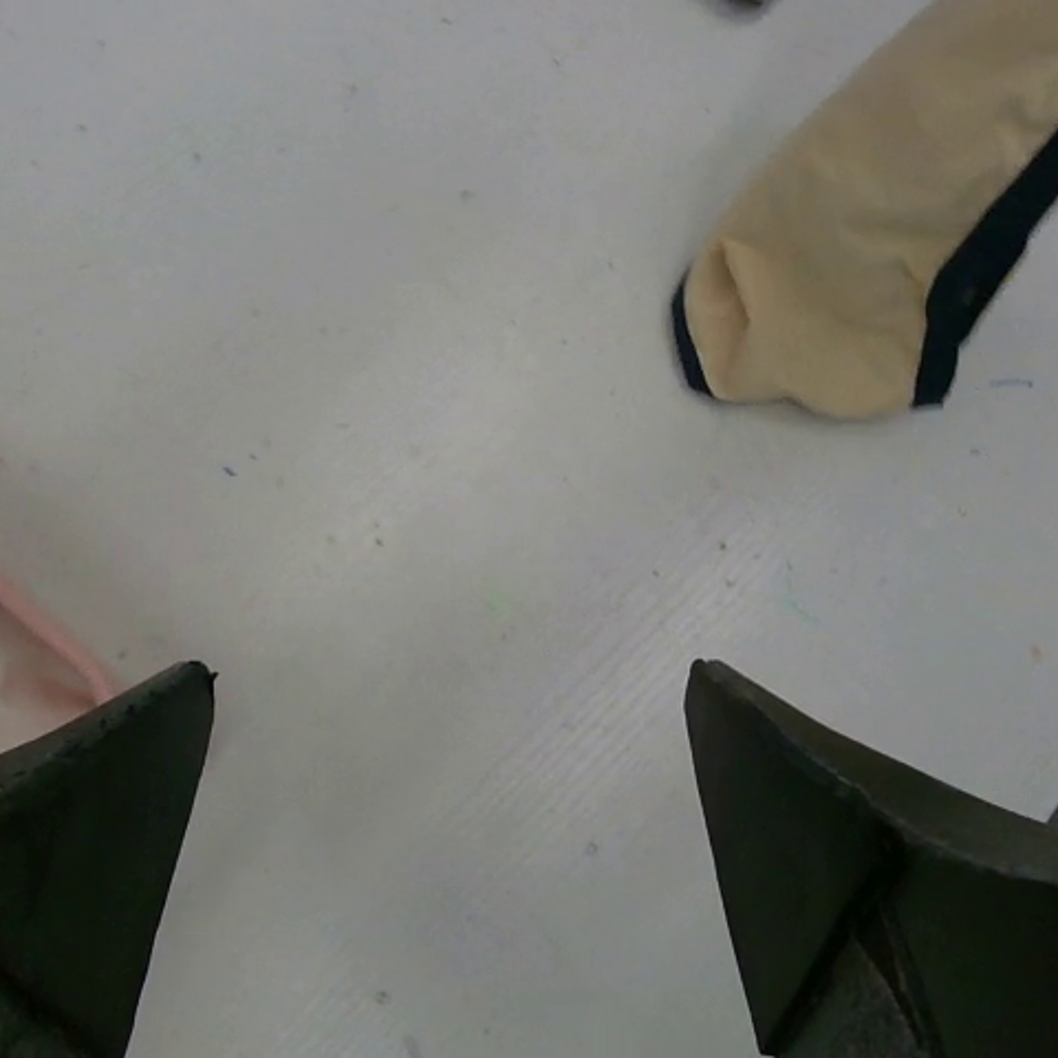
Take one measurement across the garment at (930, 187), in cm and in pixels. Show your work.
True span ≈ 9.3 cm
Opposite edges: (819, 108), (1021, 251)
Span in pixels = √((1021 − 819)² + (251 − 108)²) = 247 px
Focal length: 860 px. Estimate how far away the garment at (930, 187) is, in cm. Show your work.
Distance from the camera = focal length × true span ÷ span in pixels = 860 × 9.3 ÷ 247 = 32.4 cm
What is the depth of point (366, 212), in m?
0.36
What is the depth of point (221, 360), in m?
0.34
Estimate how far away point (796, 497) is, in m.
0.38
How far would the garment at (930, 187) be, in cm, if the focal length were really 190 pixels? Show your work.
Distance from the camera = focal length × true span ÷ span in pixels = 190 × 9.3 ÷ 247 = 7.2 cm
